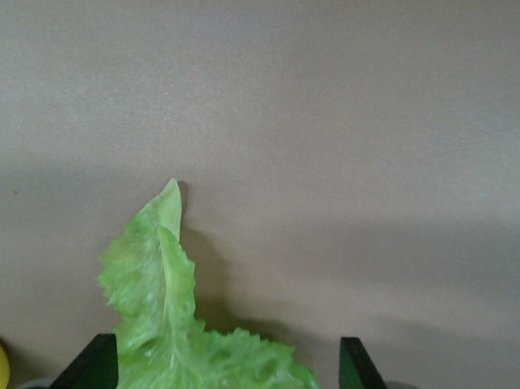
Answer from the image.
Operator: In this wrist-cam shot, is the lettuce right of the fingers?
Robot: No
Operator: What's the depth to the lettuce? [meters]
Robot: 0.199m
